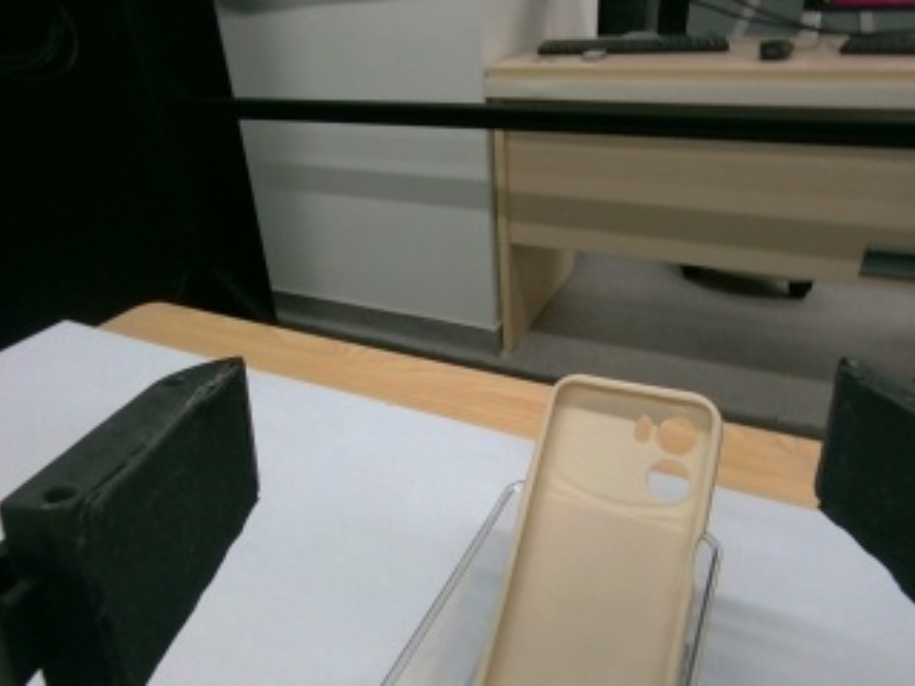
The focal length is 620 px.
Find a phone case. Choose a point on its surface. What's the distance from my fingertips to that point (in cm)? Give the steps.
Where the fingertips would meet: pixel (527, 378), depth ≈ 11.2 cm
Phone case: pixel (616, 501), depth ≈ 28.2 cm
Forward = object depth - fingertip depth = 28.2 - 11.2 = 17.0 cm
Right of the fingertips ≈ 5.4 cm
Down from the fingertips ≈ 6.6 cm
Total distance = √(forward² + right² + down²) = √(17.0² + 5.4² + 6.6²) = 19.0 cm
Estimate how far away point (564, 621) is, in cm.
26.7
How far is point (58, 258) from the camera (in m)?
1.368
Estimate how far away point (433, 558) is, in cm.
35.6
